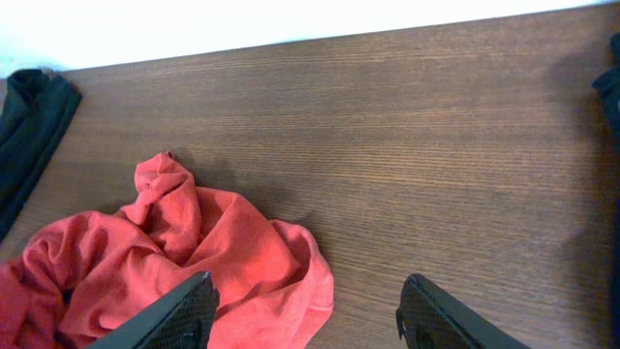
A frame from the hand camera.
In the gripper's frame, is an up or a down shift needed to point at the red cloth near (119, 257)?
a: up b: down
b
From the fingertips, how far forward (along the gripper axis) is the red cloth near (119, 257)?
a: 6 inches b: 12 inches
a
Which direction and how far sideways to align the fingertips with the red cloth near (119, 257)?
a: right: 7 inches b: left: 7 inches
b
